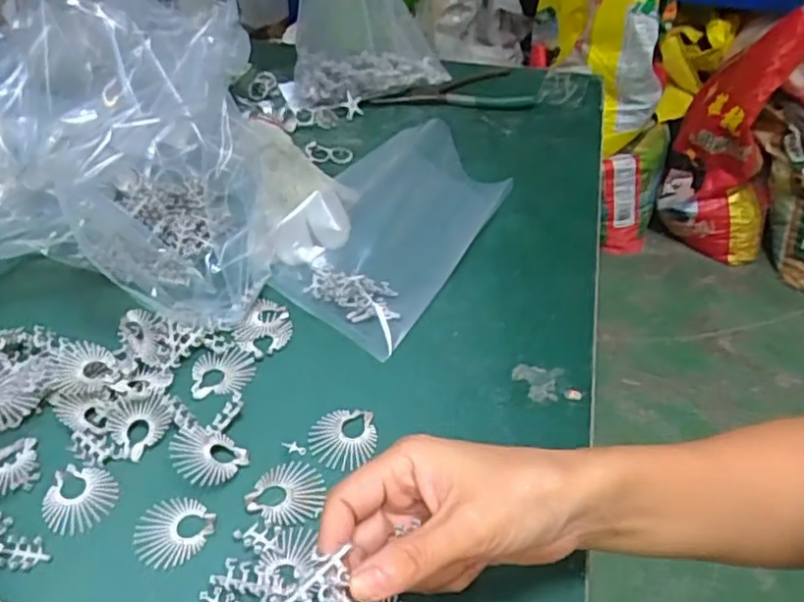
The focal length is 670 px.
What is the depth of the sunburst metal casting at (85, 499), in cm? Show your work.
Edges: (42, 499), (117, 499)
Physical size ≈ 4.3 cm
Size in the image = 117 - 42 = 75 px
Depth = focal length × physical size / size in the image = 670 × 4.3 / 75 = 38.4 cm
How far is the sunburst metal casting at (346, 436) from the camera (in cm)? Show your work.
Edges: (307, 439), (378, 439)
Physical size ≈ 4.3 cm
Size in the image = 378 - 307 = 71 px
Depth = focal length × physical size / size in the image = 670 × 4.3 / 71 = 40.6 cm
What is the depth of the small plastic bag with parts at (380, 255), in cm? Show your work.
Edges: (449, 129), (316, 318)
Physical size ≈ 18.6 cm
Size in the image = √((449 - 316)² + (318 - 129)²) = 231 px
Depth = focal length × physical size / size in the image = 670 × 18.6 / 231 = 53.9 cm
